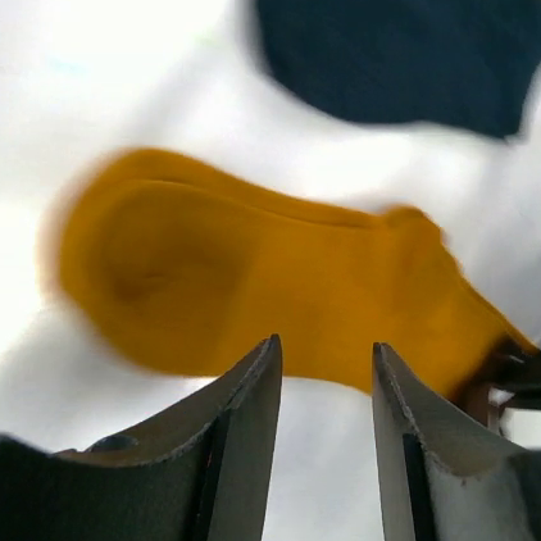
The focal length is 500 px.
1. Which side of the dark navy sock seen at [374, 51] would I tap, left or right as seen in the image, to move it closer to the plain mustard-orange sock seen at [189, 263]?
right
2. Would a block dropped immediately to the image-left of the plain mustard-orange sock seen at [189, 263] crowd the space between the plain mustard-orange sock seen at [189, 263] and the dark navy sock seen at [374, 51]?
no
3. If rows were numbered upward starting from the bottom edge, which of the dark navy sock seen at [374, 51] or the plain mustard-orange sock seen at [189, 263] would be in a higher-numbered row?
the dark navy sock
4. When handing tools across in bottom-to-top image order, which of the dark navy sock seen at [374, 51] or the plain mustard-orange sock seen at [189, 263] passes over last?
the dark navy sock
